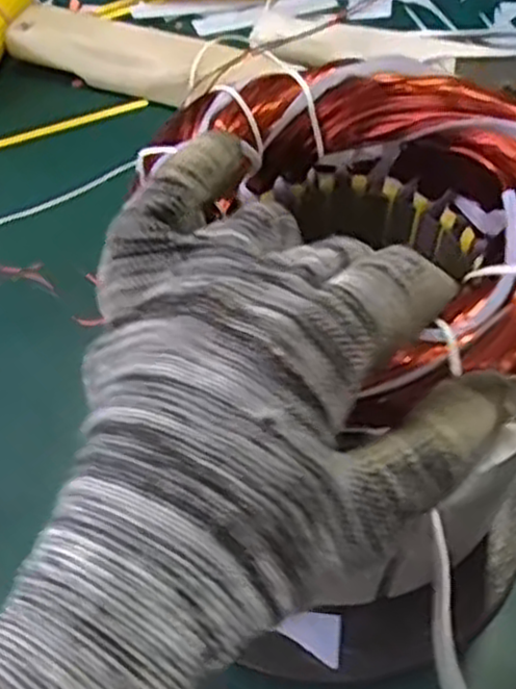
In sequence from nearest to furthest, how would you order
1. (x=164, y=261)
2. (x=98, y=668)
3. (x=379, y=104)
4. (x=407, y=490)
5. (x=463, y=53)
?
(x=98, y=668) < (x=407, y=490) < (x=164, y=261) < (x=379, y=104) < (x=463, y=53)

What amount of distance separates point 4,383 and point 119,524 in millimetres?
287

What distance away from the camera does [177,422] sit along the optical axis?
17.3 centimetres

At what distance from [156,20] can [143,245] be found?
45.8 centimetres

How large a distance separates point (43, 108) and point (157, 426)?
43.9cm

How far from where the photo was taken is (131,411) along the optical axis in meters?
0.181

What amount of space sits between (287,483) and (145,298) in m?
0.063

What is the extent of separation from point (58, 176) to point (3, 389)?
0.156m

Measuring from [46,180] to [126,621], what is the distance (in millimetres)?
403

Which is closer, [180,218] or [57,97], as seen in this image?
[180,218]

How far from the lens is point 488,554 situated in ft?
1.169

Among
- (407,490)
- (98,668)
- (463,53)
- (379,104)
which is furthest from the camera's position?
(463,53)

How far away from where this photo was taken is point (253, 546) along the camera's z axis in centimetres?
16.8

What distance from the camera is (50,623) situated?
0.532 feet

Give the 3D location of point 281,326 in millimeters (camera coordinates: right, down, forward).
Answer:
(5, -4, 174)

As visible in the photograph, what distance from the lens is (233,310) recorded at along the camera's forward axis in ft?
0.591

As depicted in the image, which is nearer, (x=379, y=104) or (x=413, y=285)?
(x=413, y=285)

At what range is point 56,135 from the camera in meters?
0.540

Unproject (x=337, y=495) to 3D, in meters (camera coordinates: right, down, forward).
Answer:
(0.018, 0.034, 0.176)

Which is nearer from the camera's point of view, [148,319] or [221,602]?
[221,602]

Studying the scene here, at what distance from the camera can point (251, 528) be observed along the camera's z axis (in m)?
0.167

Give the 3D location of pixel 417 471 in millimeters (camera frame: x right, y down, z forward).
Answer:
(38, 31, 188)

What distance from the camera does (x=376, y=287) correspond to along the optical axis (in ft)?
0.619
